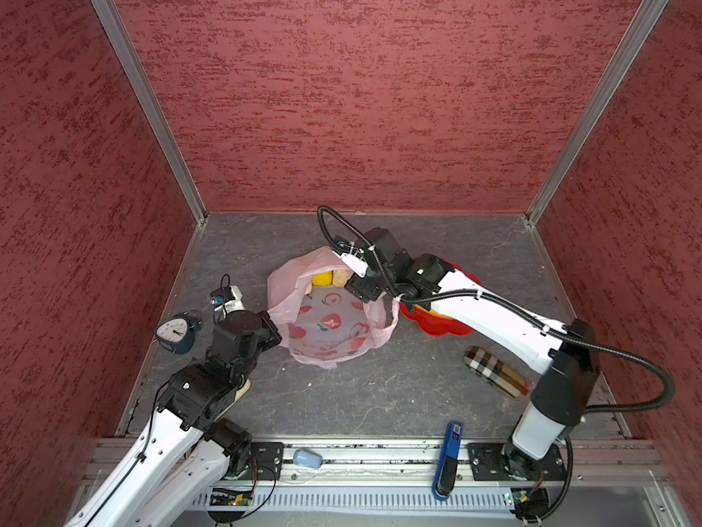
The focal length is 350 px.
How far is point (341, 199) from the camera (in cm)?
122.1
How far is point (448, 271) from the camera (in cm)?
55.7
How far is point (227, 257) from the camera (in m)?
1.118
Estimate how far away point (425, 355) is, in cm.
91.6
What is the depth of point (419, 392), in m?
0.856
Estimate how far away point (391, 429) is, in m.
0.801
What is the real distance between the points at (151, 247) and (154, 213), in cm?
9.8
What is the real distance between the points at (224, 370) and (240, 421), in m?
0.352
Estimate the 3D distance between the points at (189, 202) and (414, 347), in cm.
88.5
